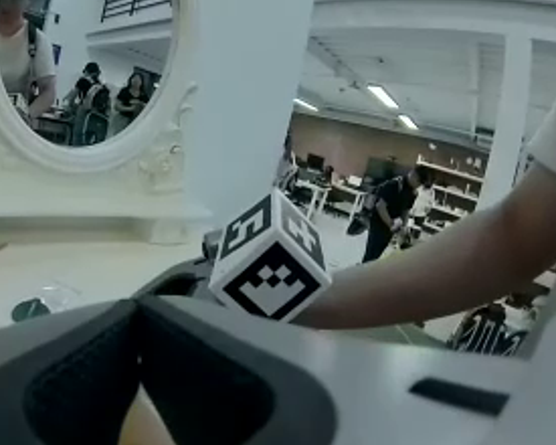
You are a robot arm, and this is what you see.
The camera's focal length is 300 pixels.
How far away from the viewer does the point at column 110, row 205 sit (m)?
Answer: 0.599 m
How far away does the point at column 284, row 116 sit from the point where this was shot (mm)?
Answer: 1213 mm
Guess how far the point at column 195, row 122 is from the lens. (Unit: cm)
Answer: 81.0 cm
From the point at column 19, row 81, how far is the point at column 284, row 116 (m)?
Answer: 0.977 m
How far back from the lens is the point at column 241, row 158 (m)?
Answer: 1.059 m
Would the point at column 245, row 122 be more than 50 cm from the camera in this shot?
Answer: yes
